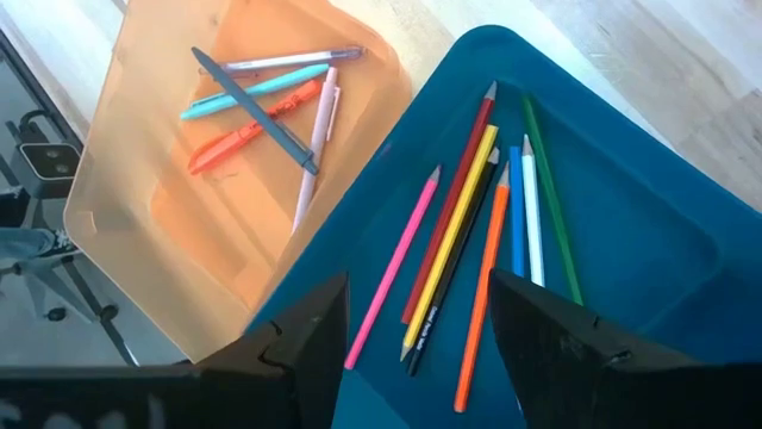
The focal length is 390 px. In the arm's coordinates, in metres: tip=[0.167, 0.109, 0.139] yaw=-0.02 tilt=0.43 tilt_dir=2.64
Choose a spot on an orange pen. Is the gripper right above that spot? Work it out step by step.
Orange pen: at (220, 148)
Going straight down, the gripper lands at: (487, 210)
Error right in the image ≈ -0.214 m
Error up in the image ≈ 0.040 m
Image right, in the arm's axes = (cos(yaw), sin(yaw)) = (cos(-0.02), sin(-0.02)) = (1.000, -0.020)
Image up, in the arm's axes = (-sin(yaw), cos(yaw)) = (0.020, 1.000)
Move = error right × image right + error up × image up = -0.214 × (1.000, -0.020) + 0.040 × (0.020, 1.000) = (-0.213, 0.044) m
Goal = tip + move = (0.167, 0.109) + (-0.213, 0.044) = (-0.046, 0.153) m
Distance to move = √((-0.213)² + 0.044²) = 0.217 m
Lined up (within 0.02 m)? 0.217 ≥ 0.02, so no
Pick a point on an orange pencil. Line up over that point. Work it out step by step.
Orange pencil: at (501, 192)
Going straight down, the gripper lands at: (487, 210)
Error right in the image ≈ 0.009 m
Error up in the image ≈ 0.012 m
Image right, in the arm's axes = (cos(yaw), sin(yaw)) = (cos(-0.02), sin(-0.02)) = (1.000, -0.020)
Image up, in the arm's axes = (-sin(yaw), cos(yaw)) = (0.020, 1.000)
Move = error right × image right + error up × image up = 0.009 × (1.000, -0.020) + 0.012 × (0.020, 1.000) = (0.009, 0.012) m
Goal = tip + move = (0.167, 0.109) + (0.009, 0.012) = (0.176, 0.121) m
Distance to move = √(0.009² + 0.012²) = 0.015 m
Lined up before moving (within 0.02 m)? 0.015 < 0.02, so yes
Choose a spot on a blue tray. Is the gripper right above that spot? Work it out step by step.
Blue tray: at (664, 234)
Going straight down, the gripper lands at: (487, 210)
Error right in the image ≈ 0.098 m
Error up in the image ≈ -0.009 m
Image right, in the arm's axes = (cos(yaw), sin(yaw)) = (cos(-0.02), sin(-0.02)) = (1.000, -0.020)
Image up, in the arm's axes = (-sin(yaw), cos(yaw)) = (0.020, 1.000)
Move = error right × image right + error up × image up = 0.098 × (1.000, -0.020) + (-0.009) × (0.020, 1.000) = (0.098, -0.011) m
Goal = tip + move = (0.167, 0.109) + (0.098, -0.011) = (0.265, 0.098) m
Distance to move = √(0.098² + (-0.011)²) = 0.099 m
Lined up (within 0.02 m)? 0.099 ≥ 0.02, so no
